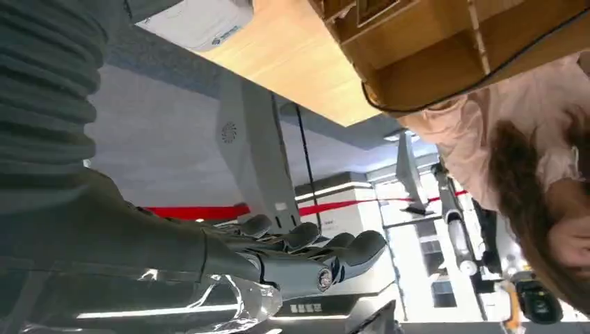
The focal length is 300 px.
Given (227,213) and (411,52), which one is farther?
(227,213)

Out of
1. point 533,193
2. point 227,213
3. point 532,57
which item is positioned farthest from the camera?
point 227,213

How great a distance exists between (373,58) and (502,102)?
1.922 feet

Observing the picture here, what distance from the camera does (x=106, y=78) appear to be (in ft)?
5.48

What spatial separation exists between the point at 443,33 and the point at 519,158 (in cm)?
56.0

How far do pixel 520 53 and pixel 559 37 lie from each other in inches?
1.13

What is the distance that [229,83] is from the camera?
1.31m

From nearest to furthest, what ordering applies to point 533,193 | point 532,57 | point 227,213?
point 532,57, point 533,193, point 227,213

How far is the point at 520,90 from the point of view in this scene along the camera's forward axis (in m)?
0.72

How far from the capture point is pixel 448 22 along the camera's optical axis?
0.28 meters

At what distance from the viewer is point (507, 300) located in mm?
1581

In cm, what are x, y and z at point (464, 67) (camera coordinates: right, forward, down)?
(16.0, 28.3, -9.6)

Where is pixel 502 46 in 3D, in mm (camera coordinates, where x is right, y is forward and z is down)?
(187, 268, -111)

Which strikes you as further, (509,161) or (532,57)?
(509,161)

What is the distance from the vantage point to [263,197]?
3.827 feet

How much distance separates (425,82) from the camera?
30.0 centimetres

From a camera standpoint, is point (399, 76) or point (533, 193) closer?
point (399, 76)

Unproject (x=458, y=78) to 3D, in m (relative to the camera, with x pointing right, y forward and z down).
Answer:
(0.155, 0.284, -0.086)

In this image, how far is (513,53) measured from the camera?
0.26m

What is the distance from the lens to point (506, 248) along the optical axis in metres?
1.58

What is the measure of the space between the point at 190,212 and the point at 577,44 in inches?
42.91

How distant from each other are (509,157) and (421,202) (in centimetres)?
294.8

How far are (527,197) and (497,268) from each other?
1.19 m
